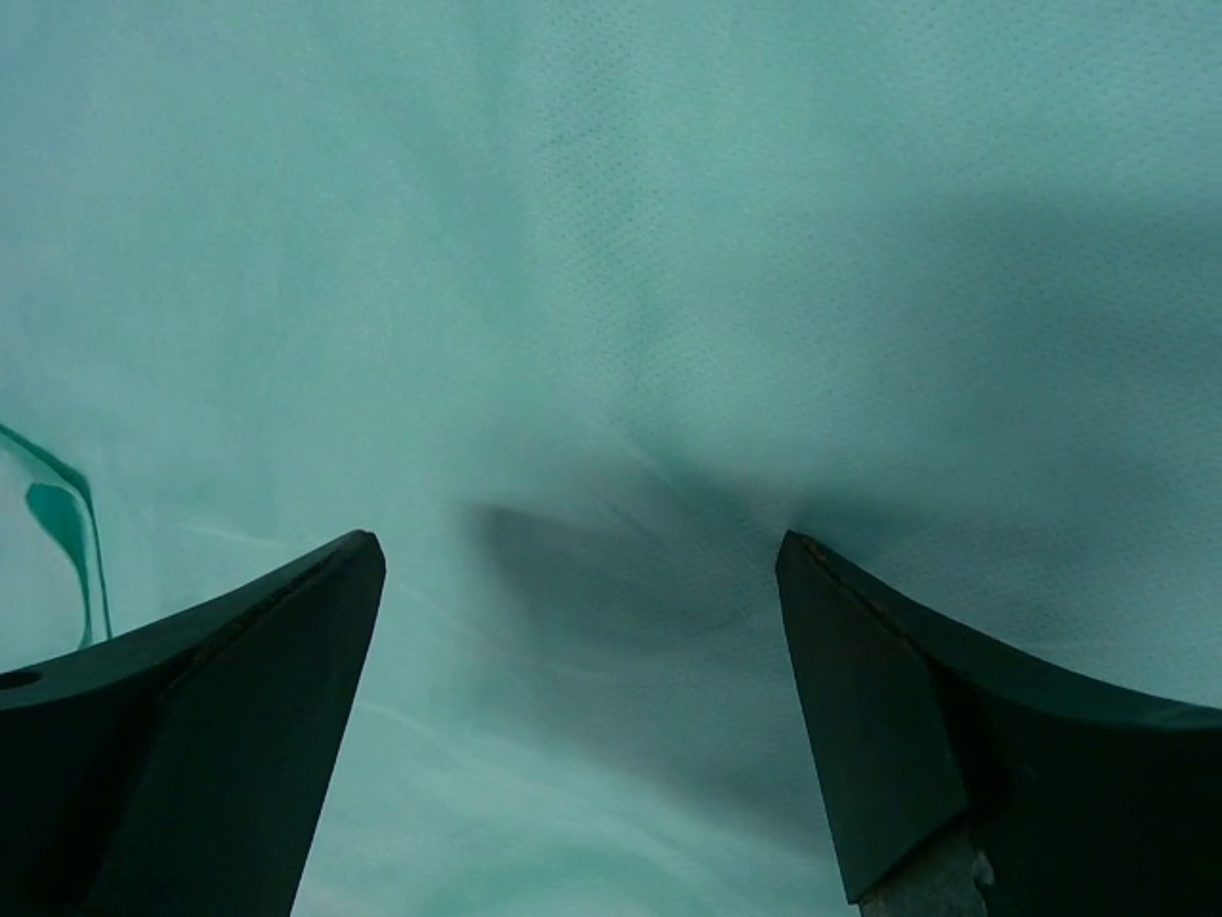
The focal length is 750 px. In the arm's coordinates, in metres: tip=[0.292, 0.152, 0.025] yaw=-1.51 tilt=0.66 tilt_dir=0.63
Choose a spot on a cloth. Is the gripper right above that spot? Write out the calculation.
Cloth: at (569, 297)
Spot straight below the gripper: (610, 524)
Offset right in the image ≈ -0.008 m
Offset up in the image ≈ 0.048 m
Image right, in the arm's axes = (cos(yaw), sin(yaw)) = (cos(-1.51), sin(-1.51)) = (0.061, -0.998)
Image up, in the arm's axes = (-sin(yaw), cos(yaw)) = (0.998, 0.061)
Move = offset right * image right + offset up * image up = -0.008 * (0.061, -0.998) + 0.048 * (0.998, 0.061) = (0.047, 0.011) m
New position = tip + move = (0.292, 0.152) + (0.047, 0.011) = (0.339, 0.163) m
Length of the move = sqrt(0.047^2 + 0.011^2) = 0.048 m
Lined up (within 0.02 m)? 0.048 >= 0.02, so no
